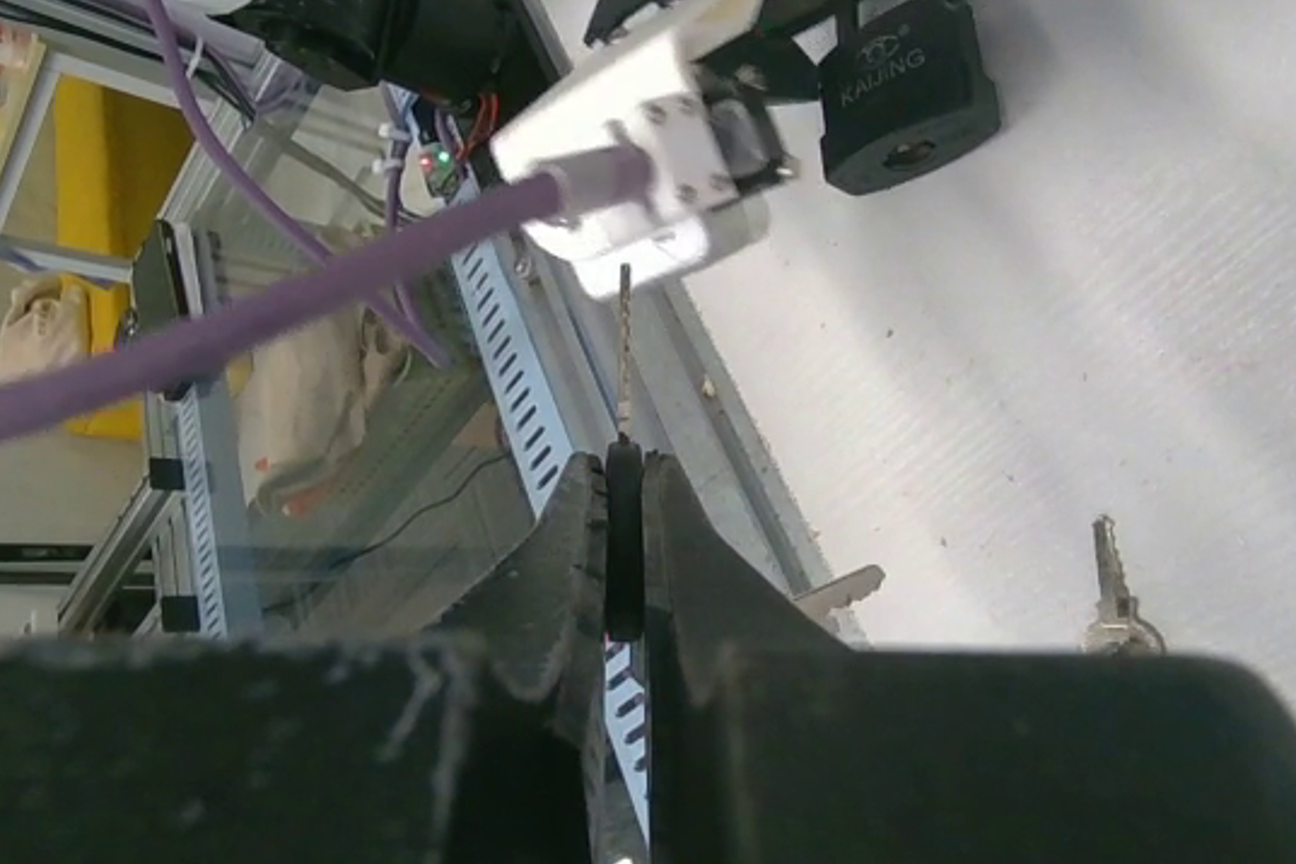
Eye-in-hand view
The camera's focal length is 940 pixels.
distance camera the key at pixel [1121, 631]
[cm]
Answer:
about 24.8 cm
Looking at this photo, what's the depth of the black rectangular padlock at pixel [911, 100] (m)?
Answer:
about 0.290 m
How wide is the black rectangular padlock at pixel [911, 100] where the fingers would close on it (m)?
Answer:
about 0.051 m
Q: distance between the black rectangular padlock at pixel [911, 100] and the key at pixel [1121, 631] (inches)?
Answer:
about 6.5 in
